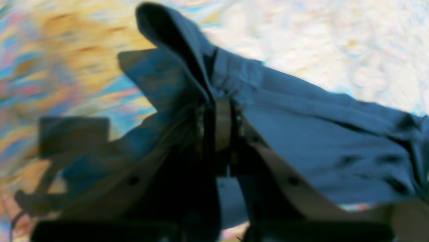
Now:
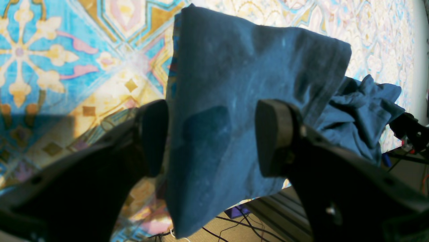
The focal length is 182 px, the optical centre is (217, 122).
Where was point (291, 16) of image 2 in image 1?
[348, 60]
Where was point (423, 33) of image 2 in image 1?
out of view
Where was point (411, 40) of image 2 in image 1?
out of view
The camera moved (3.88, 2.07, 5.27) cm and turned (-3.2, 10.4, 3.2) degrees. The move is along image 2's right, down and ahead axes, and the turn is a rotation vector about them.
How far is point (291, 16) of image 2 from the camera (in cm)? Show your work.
Same point in image 1: (348, 60)
Lens distortion: small
With the camera's turn undone = (348, 60) rotated by (3.2, -10.4, -3.2) degrees = (302, 50)
Shift in y = 50 - 16 = 34 px
Pixels from centre = 50 - 122 = -72 px
Depth = (focal length × move down - pixels from centre × move ahead) / shift = (182 × 2.07 - (-72) × 5.27) / 34 = (376.74 - (-379.44)) / 34 = 756.18 / 34 = 22.2 cm
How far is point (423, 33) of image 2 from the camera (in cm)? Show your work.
Same point in image 1: out of view, so can't triangulate
Depth ≈ 57.2 cm
